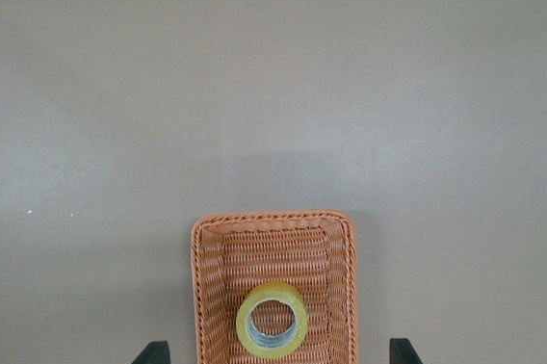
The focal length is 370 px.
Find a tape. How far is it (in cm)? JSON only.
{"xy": [265, 346], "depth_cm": 58.7}
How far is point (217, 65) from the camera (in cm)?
59.8
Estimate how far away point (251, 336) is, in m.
0.59
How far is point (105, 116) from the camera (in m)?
0.60
